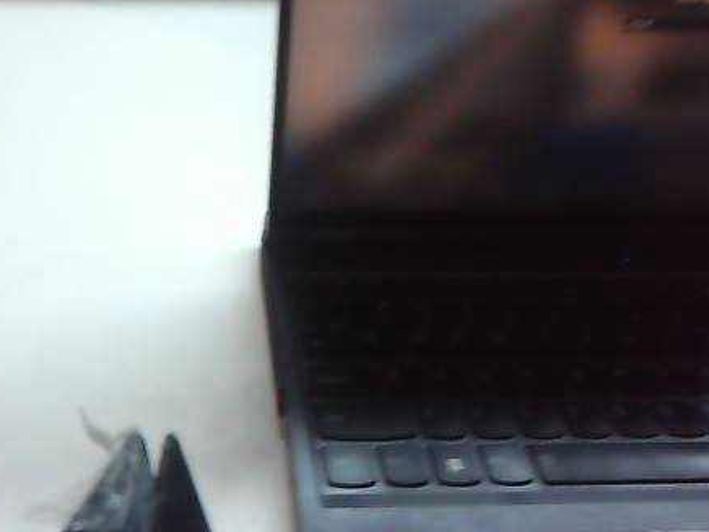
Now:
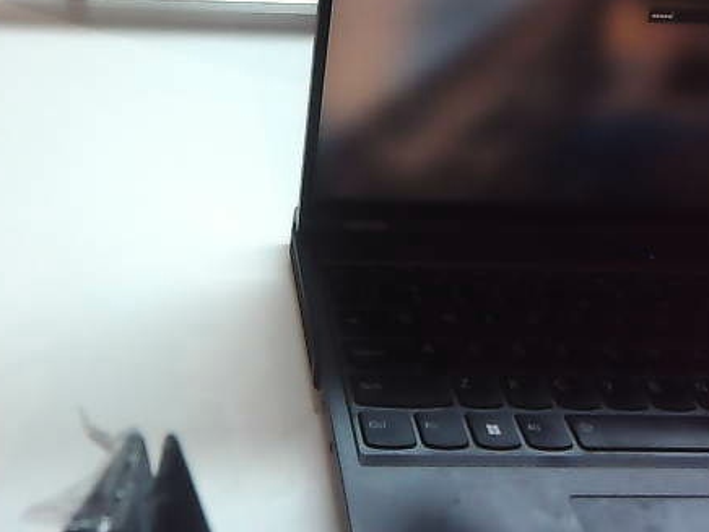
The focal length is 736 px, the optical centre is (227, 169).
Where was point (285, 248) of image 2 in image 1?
[255, 254]
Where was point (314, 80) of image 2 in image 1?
[278, 97]
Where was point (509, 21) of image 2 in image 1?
[478, 33]
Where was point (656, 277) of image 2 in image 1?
[625, 283]
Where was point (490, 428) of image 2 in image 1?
[452, 462]
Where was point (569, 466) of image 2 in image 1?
[529, 503]
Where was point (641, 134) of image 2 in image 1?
[615, 138]
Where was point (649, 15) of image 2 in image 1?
[625, 25]
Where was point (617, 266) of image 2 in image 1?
[587, 271]
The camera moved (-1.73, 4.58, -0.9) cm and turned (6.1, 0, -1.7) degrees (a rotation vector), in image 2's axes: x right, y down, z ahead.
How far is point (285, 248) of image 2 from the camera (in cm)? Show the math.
Match in image 1: (255, 254)
Lens distortion: small
With the camera's turn undone = (255, 254) rotated by (-6.1, 0, 1.7) degrees = (252, 336)
Parallax in y = 336 - 248 = 88 px
Pixels from centre = 336 - 169 = 167 px
Depth = (focal length * move down - pixels from centre * move ahead) / parallax = (736 * 4.58 - 167 * (-0.9)) / 88 = (3370.88 - (-150.3)) / 88 = 3521.18 / 88 = 40.0 cm
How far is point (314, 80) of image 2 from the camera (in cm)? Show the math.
Match in image 1: (278, 97)
Lens distortion: small
With the camera's turn undone = (278, 97) rotated by (-6.1, 0, 1.7) degrees = (279, 177)
Parallax in y = 177 - 80 = 97 px
Pixels from centre = 177 - 169 = 8 px
Depth = (focal length * move down - pixels from centre * move ahead) / parallax = (736 * 4.58 - 8 * (-0.9)) / 97 = (3370.88 - (-7.2)) / 97 = 3378.08 / 97 = 34.8 cm
